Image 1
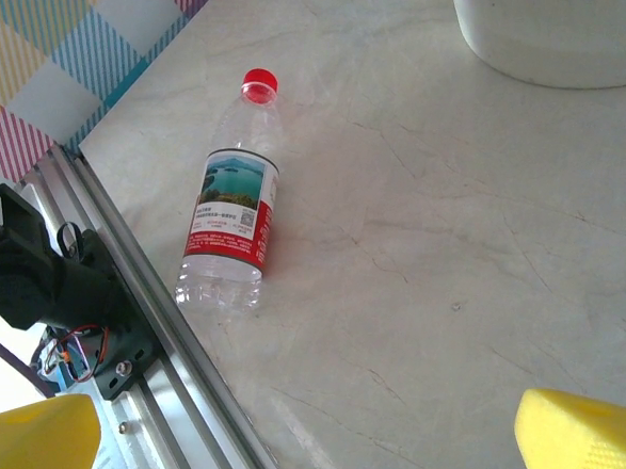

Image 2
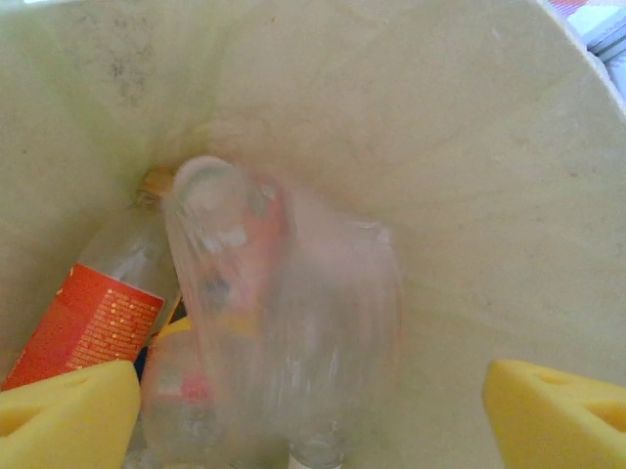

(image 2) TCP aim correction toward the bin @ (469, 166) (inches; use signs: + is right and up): (+2.6, +1.2)
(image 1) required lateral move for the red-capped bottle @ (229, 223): left
